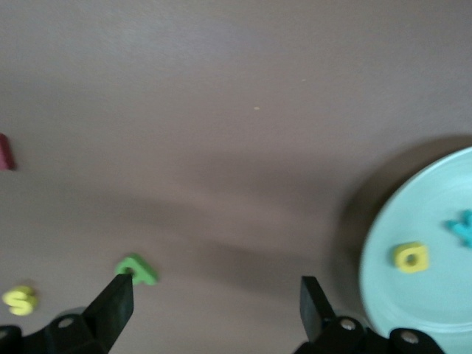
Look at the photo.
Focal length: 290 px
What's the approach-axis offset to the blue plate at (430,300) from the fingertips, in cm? ~8.4 cm
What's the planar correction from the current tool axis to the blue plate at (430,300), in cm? Right 18.6 cm / down 6.1 cm
